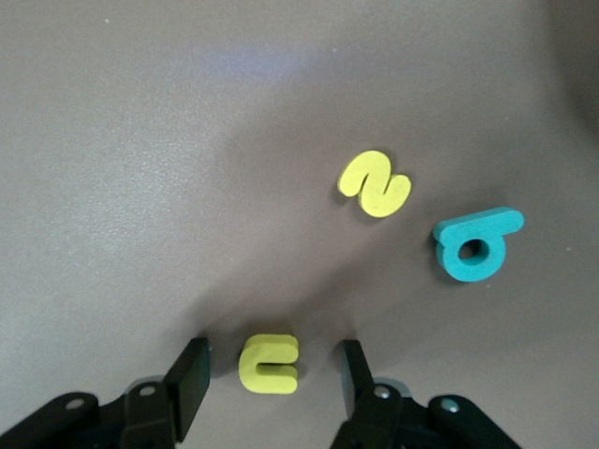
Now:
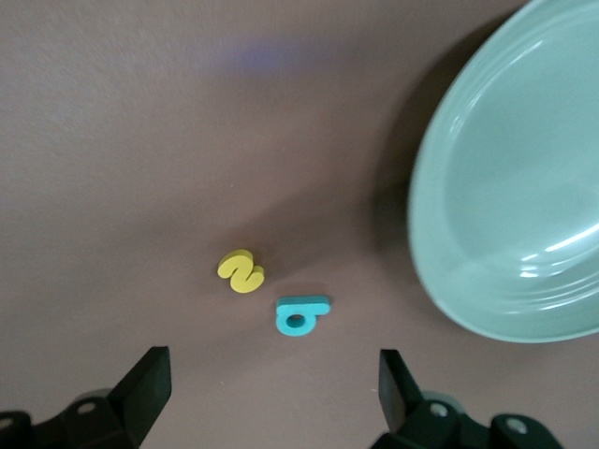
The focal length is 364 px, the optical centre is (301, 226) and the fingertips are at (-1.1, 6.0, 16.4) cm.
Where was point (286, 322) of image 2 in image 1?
[459, 257]
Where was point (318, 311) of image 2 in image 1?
[506, 226]
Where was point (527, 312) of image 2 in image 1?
out of view
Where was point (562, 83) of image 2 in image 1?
out of view
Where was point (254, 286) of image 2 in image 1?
[397, 202]
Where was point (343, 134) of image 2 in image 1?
out of view
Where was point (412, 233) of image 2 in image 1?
out of view
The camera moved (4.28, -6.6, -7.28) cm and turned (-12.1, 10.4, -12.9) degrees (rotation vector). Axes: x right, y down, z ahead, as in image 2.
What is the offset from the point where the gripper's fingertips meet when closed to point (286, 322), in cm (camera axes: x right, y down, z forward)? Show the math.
In image 1: (459, 257)
Lens distortion: small
Corrected for the turn = (459, 257) rotated by (12.1, -10.4, 12.9) degrees = (384, 206)
Shift in y = 206 - 322 = -116 px
Pixels from centre = 206 - 226 = -20 px
Depth = (focal length × move down - pixels from centre × move ahead) / shift = (364 × (-6.6) - (-20) × (-7.28)) / (-116) = (-2402.4 - 145.6) / (-116) = -2548 / (-116) = 22.0 cm
Right of the camera = (x - centre x) × depth / focal length = (286 - 301) × 22.0 / 364 = -0.9 cm
Down from the camera = (y - centre y) × depth / focal length = (322 - 226) × 22.0 / 364 = 5.8 cm
From the fingertips = (right, down, depth) - fingertips = (-0.9, 5.8, 22.0) - (-1.1, 6.0, 16.4) = (0.2, -0.2, 5.6) cm
Between the fingers? no
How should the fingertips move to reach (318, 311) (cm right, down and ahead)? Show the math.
In image 1: (506, 226)
Lens distortion: small
Corrected for the turn = (506, 226) rotated by (12.1, -10.4, 12.9) degrees = (432, 188)
Shift in y = 188 - 311 = -123 px
Pixels from centre = 188 - 226 = -38 px
Depth = (focal length × move down - pixels from centre × move ahead) / shift = (364 × (-6.6) - (-38) × (-7.28)) / (-123) = (-2402.4 - 276.64) / (-123) = -2679.04 / (-123) = 21.8 cm
Right of the camera = (x - centre x) × depth / focal length = (318 - 301) × 21.8 / 364 = 1.0 cm
Down from the camera = (y - centre y) × depth / focal length = (311 - 226) × 21.8 / 364 = 5.1 cm
From the fingertips = (right, down, depth) - fingertips = (1.0, 5.1, 21.8) - (-1.1, 6.0, 16.4) = (2.1, -0.9, 5.4) cm
Between the fingers? no
